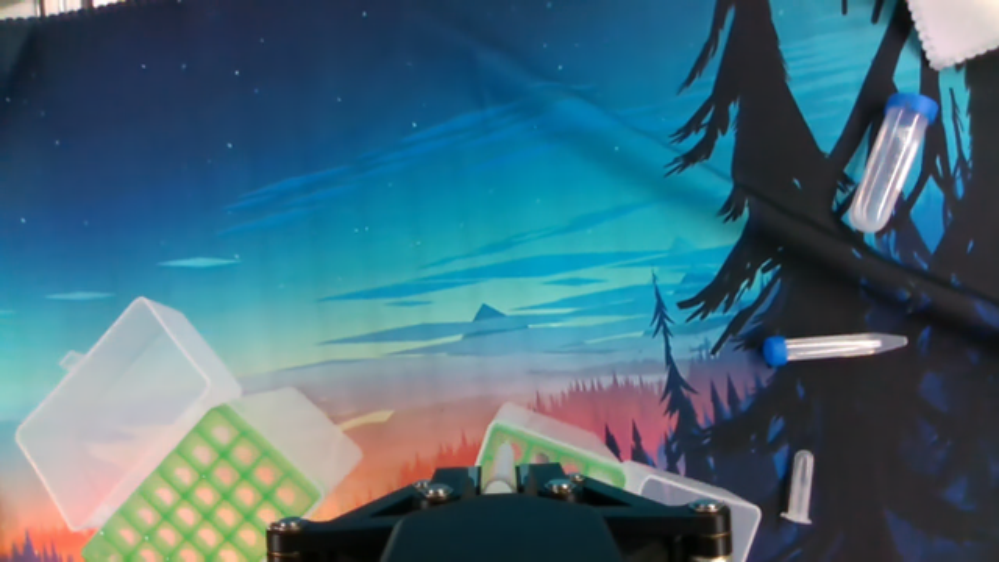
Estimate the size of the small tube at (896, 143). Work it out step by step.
Physical span ≈ 10.6 cm
Endpoints: (857, 229), (919, 94)
Span in pixels = sqrt((919 - 857)^2 + (229 - 94)^2) = 149 px
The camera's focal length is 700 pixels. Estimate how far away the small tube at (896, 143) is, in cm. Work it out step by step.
Distance from the camera = focal length * physical span / span in pixels = 700 * 10.6 / 149 = 49.8 cm
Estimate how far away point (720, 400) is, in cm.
54.5
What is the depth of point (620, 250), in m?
0.55
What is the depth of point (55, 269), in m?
0.56
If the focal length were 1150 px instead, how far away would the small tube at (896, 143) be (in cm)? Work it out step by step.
Distance from the camera = focal length * physical span / span in pixels = 1150 * 10.6 / 149 = 81.8 cm
